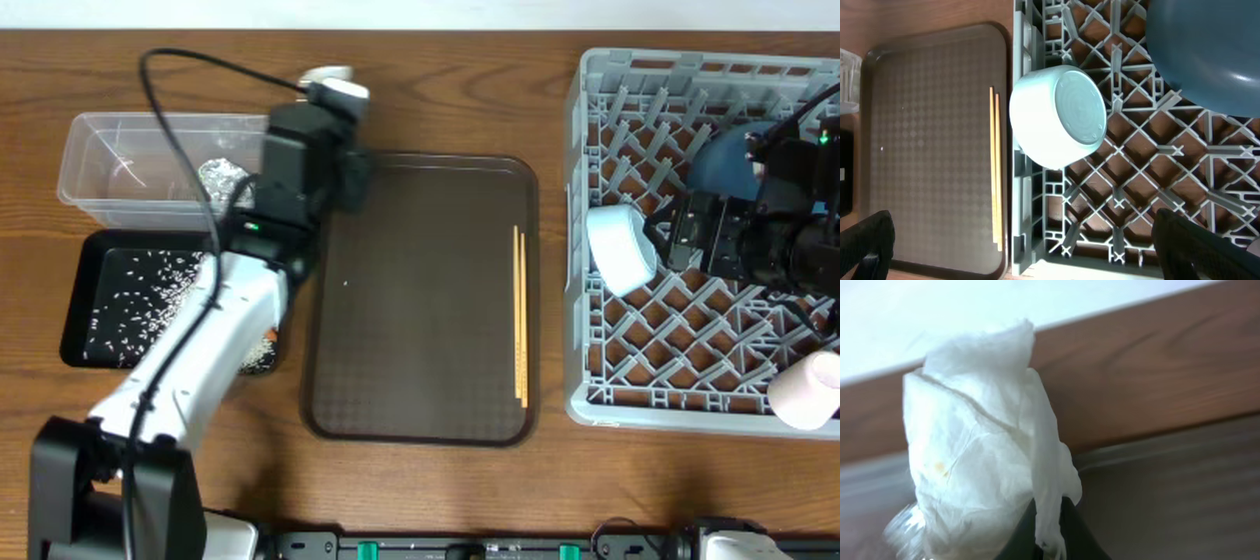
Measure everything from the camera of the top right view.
Question: Am I to the right of the dark blue dish located at (x=1215, y=54), meaning I should slide left?
Answer: No.

Question: Am I to the right of the white-and-blue bowl located at (x=1060, y=117), meaning I should slide left?
Answer: No.

Question: In the direction the fingers point, how far is the dark blue dish located at (x=1215, y=54) ahead of the jaws? A rough figure will do.
Answer: Approx. 6in.

Question: In the approach direction, what's the distance between the fingertips and the white-and-blue bowl located at (x=1060, y=117)? A rough figure will do.
Answer: Approx. 6in.

